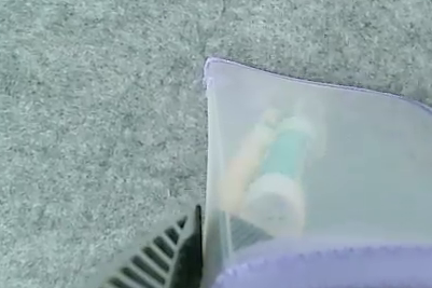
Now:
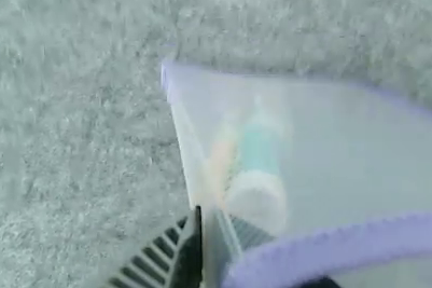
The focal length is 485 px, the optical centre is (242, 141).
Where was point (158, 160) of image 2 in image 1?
[176, 193]
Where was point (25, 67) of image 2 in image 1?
[46, 89]
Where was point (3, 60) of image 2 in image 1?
[23, 81]
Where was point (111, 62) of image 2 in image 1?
[134, 88]
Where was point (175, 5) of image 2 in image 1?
[203, 35]
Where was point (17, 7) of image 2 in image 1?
[42, 28]
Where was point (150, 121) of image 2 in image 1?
[170, 151]
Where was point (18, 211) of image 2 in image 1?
[27, 239]
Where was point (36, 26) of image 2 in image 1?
[60, 48]
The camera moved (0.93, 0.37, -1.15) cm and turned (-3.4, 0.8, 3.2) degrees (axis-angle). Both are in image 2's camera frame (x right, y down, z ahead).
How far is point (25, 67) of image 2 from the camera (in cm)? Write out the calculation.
Match in image 1: (46, 89)
Lens distortion: small
Corrected for the turn = (46, 89) rotated by (3.4, -0.8, -3.2) degrees = (33, 71)
Shift in x = 33 - 25 = 8 px, too small to triangulate
Estimated depth ≈ 28.0 cm
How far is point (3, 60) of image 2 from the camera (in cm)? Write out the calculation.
Match in image 1: (23, 81)
Lens distortion: small
Corrected for the turn = (23, 81) rotated by (3.4, -0.8, -3.2) degrees = (9, 64)
Shift in x = 9 - 3 = 6 px, too small to triangulate
Estimated depth ≈ 27.9 cm
